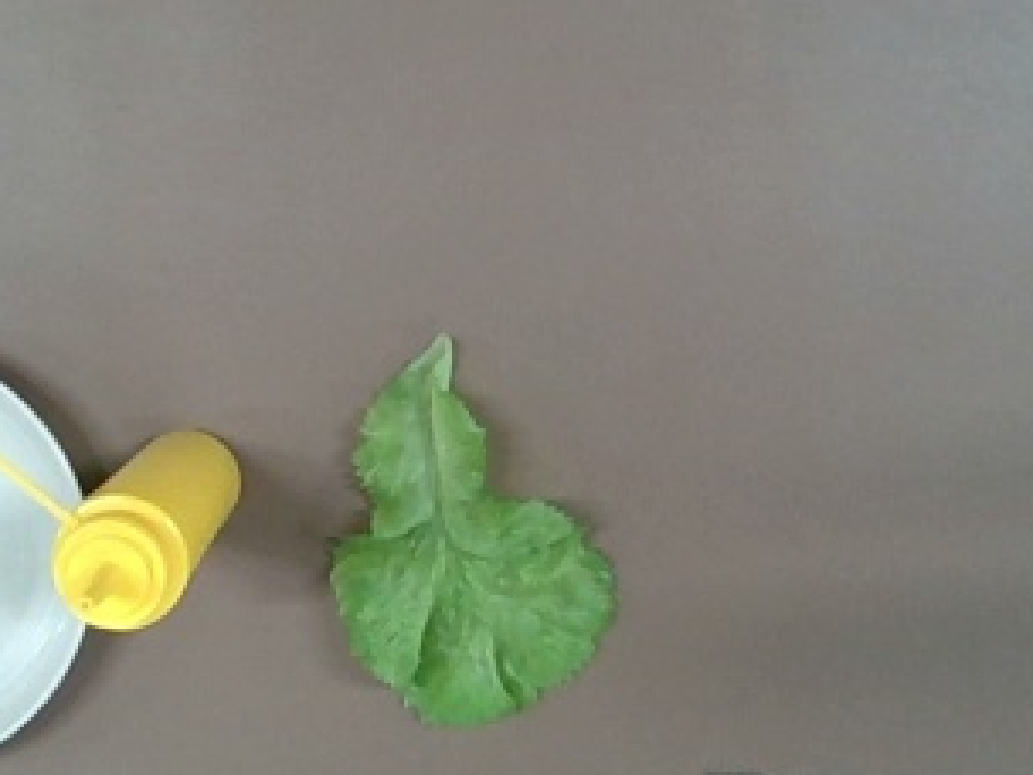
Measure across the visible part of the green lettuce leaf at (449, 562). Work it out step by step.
Physical size ≈ 13.8 cm
Opposite edges: (361, 440), (541, 691)
Apparent size = √((541 − 361)² + (691 − 440)²) = 309 px
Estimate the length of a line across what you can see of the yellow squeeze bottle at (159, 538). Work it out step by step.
Physical size ≈ 4.4 cm
Opposite edges: (104, 483), (193, 572)
Apparent size = √((193 − 104)² + (572 − 483)²) = 126 px
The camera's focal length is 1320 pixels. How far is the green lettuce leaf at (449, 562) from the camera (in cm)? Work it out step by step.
Distance from the camera = focal length × physical size ÷ apparent size = 1320 × 13.8 ÷ 309 = 59.0 cm
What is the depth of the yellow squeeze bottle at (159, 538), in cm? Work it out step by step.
Distance from the camera = focal length × physical size ÷ apparent size = 1320 × 4.4 ÷ 126 = 46.1 cm
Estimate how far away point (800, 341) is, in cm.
57.9
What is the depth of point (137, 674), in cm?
59.6
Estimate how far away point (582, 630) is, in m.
0.581
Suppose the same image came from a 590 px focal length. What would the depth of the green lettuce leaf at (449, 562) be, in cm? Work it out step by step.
Distance from the camera = focal length × physical size ÷ apparent size = 590 × 13.8 ÷ 309 = 26.3 cm
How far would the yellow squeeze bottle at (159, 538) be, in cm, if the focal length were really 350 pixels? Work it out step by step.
Distance from the camera = focal length × physical size ÷ apparent size = 350 × 4.4 ÷ 126 = 12.2 cm
